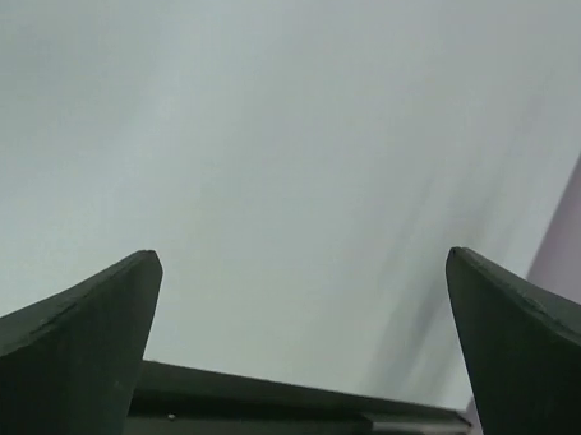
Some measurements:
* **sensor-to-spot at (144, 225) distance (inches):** 11.2
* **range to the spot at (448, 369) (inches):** 27.5
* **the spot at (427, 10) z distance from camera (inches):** 15.7
